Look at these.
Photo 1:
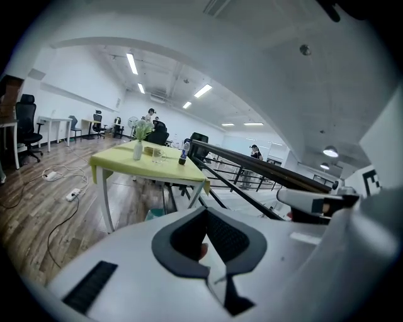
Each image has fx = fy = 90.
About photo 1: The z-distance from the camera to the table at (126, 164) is 0.48 meters.
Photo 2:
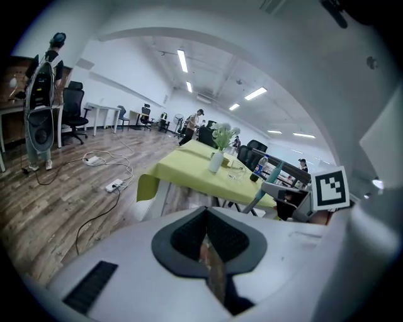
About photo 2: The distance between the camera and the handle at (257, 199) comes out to 0.23 meters.
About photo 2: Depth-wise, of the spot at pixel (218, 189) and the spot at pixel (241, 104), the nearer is the spot at pixel (218, 189).
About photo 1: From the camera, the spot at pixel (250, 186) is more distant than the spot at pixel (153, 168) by 2.50 meters.
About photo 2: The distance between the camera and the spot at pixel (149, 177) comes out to 0.37 meters.
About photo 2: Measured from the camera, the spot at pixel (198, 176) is 0.41 meters away.
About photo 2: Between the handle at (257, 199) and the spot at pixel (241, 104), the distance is 6.19 meters.
